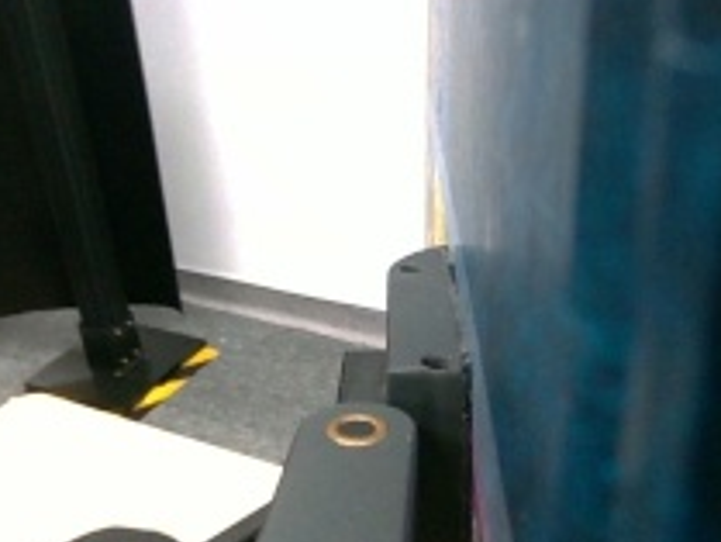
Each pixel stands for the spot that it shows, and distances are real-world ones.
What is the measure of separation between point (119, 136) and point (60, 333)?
679 mm

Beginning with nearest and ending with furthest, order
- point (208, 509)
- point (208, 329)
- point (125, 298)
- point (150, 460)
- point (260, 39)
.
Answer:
point (208, 509)
point (150, 460)
point (260, 39)
point (125, 298)
point (208, 329)

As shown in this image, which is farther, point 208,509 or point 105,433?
point 105,433

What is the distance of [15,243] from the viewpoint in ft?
5.727

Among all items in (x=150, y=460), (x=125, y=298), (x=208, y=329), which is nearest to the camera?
(x=150, y=460)

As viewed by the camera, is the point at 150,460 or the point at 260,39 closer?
the point at 150,460

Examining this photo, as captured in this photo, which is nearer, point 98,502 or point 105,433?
point 98,502

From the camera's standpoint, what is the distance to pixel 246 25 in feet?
5.294

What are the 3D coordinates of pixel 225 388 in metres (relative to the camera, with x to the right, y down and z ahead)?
(-0.297, 0.262, 1.709)

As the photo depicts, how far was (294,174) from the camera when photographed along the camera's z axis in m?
1.741

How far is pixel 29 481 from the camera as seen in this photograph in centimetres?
61.2

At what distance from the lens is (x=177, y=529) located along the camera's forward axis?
554 millimetres

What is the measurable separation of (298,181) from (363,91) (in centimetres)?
29.3

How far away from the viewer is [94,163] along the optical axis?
5.274ft

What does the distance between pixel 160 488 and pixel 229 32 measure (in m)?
1.257

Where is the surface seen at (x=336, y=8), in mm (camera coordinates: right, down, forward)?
(-46, -526, 1503)

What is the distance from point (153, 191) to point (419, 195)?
0.562 meters

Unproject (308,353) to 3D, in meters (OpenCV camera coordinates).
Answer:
(-0.119, 0.196, 1.800)

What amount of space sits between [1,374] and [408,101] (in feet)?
3.863

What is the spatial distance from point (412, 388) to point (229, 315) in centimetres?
193.9

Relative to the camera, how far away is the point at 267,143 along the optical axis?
5.691 ft

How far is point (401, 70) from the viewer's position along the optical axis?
1499 millimetres

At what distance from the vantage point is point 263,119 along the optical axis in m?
1.706
